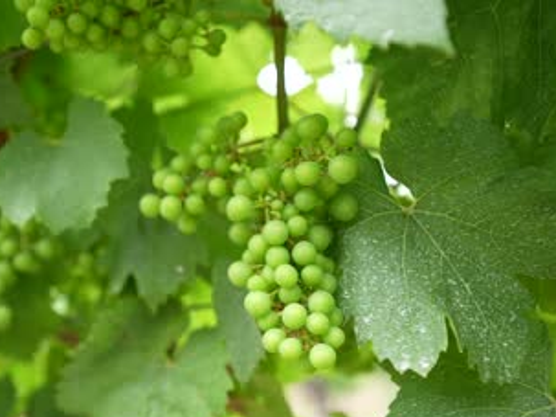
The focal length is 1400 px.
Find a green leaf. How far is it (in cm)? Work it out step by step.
Position in the image: (452, 248)
Edges: (424, 373), (478, 122)
Size in pixels = sqrt((478 - 424)^2 + (373 - 122)^2) = 257 px
Real size ≈ 11.0 cm
Depth = focal length * real size / size in pixels = 1400 * 11.0 / 257 = 59.9 cm
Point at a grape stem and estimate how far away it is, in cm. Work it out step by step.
Position in the image: (279, 68)
Edges: (276, 10), (283, 129)
Size in pixels = sqrt((283 - 276)^2 + (129 - 10)^2) = 119 px
Real size ≈ 5.9 cm
Depth = focal length * real size / size in pixels = 1400 * 5.9 / 119 = 69.4 cm
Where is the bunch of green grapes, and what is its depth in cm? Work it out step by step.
Position in the image: (283, 230)
Edges: (243, 118), (316, 368)
Size in pixels = sqrt((316 - 243)^2 + (368 - 118)^2) = 260 px
Real size ≈ 11.2 cm
Depth = focal length * real size / size in pixels = 1400 * 11.2 / 260 = 60.3 cm
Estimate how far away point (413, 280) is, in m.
0.593
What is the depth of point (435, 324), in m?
0.581
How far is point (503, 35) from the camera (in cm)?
62.4
